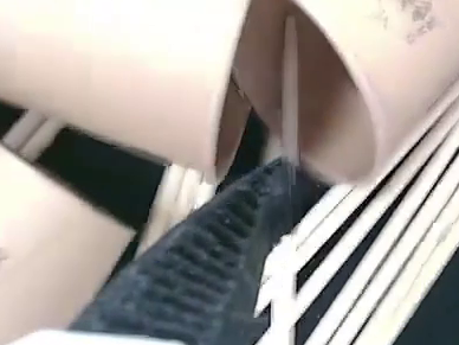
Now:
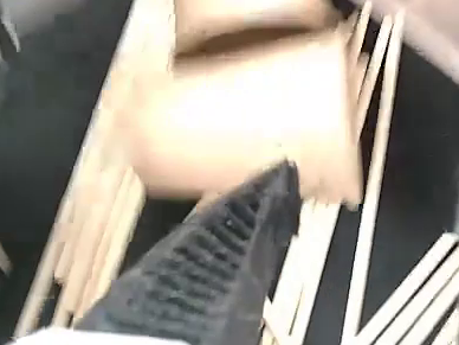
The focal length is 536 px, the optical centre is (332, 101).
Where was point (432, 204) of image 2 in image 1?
hidden
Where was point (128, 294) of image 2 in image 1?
on the gripper
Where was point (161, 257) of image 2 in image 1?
on the gripper
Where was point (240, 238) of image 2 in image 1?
on the gripper
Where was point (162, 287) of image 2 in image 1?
on the gripper
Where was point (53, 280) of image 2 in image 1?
out of view
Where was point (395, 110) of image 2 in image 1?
out of view
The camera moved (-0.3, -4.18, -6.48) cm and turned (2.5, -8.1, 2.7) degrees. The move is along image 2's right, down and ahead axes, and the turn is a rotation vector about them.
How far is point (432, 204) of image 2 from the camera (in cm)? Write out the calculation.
In image 1: hidden, so can't triangulate
Depth ~ 26.7 cm
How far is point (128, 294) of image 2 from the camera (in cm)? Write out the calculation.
In image 1: it moves with the camera, so can't triangulate
Depth ~ 8.8 cm
